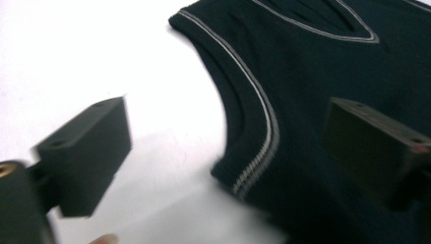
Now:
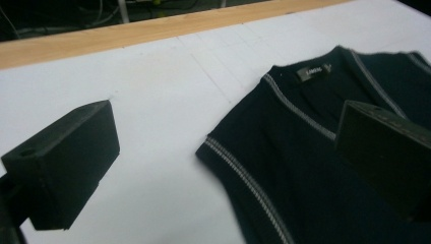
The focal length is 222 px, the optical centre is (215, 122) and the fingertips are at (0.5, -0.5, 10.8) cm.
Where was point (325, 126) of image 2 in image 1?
[292, 18]
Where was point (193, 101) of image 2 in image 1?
out of view
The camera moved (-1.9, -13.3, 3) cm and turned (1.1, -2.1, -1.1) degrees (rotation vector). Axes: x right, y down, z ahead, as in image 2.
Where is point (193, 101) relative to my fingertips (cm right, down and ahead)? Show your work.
Match in image 1: out of view, so can't triangulate
Depth by eye: about 25.0 cm
Right of the camera = (x - centre x) * depth / focal length = (193 - 215) * 25.0 / 222 = -2.5 cm
Down from the camera = (y - centre y) * depth / focal length = (101 - 122) * 25.0 / 222 = -2.4 cm
Offset = (right, down, depth) - fingertips = (-2.5, -2.4, 25.0) - (0.5, -0.5, 10.8) = (-3.0, -1.9, 14.2) cm
Between the fingers? no
